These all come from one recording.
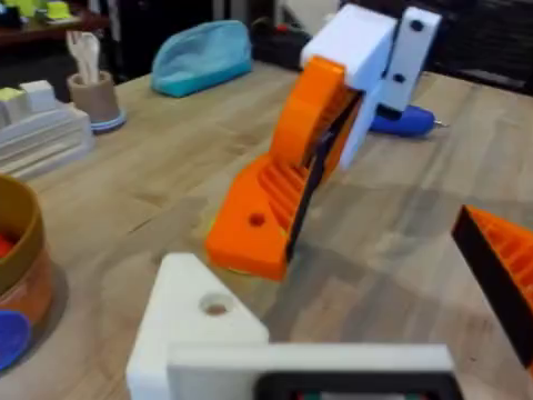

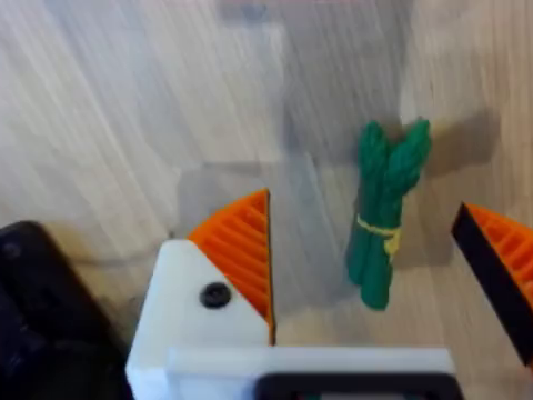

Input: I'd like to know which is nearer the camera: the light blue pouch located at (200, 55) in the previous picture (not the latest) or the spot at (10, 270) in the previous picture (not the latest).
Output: the spot at (10, 270) in the previous picture (not the latest)
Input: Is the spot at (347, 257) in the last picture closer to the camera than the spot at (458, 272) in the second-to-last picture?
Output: yes
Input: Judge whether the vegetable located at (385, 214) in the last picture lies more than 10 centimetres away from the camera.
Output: yes
